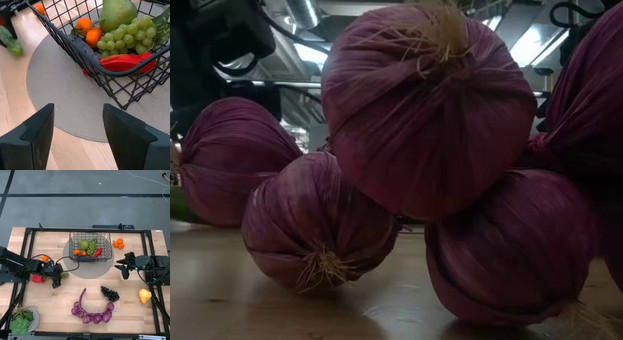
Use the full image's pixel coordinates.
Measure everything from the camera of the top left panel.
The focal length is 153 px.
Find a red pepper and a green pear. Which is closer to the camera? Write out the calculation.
Red pepper: pixel (127, 61), depth ≈ 26.2 cm
Green pear: pixel (117, 11), depth ≈ 29.9 cm
Comparison: 26.2 < 29.9
Closer to the camera: red pepper
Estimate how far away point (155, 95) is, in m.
0.249
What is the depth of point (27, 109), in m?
0.303
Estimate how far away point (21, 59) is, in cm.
41.2
